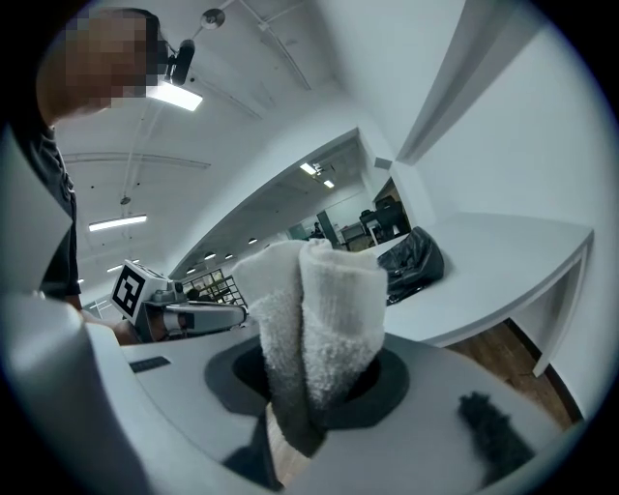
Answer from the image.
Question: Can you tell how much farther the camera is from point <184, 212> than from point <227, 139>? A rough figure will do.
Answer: 105 centimeters

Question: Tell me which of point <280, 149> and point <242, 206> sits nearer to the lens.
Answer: point <280, 149>

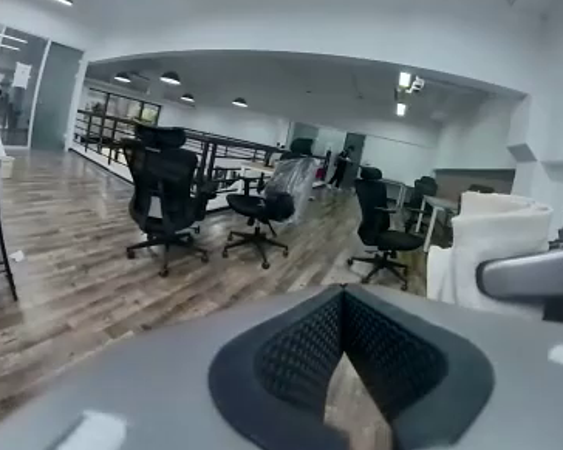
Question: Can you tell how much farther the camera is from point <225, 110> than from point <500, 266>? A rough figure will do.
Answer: 489 centimeters

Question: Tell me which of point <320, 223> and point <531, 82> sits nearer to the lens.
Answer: point <531, 82>

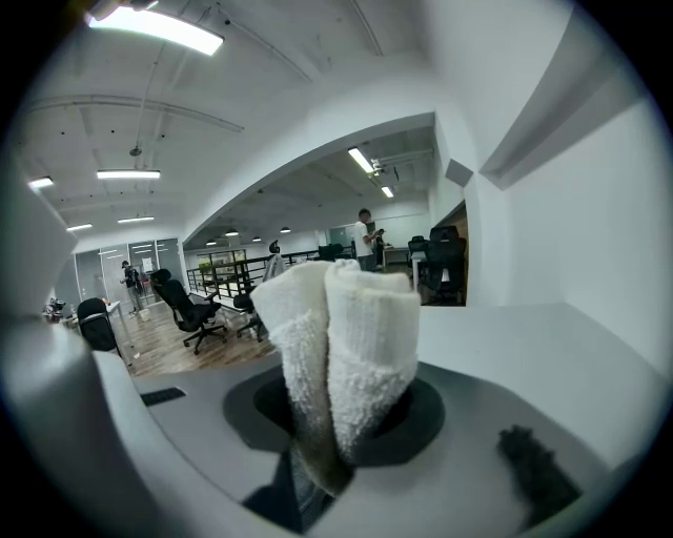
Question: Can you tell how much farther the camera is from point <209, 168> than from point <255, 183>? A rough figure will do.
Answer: 72 centimeters

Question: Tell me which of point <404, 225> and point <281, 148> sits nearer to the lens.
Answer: point <281, 148>

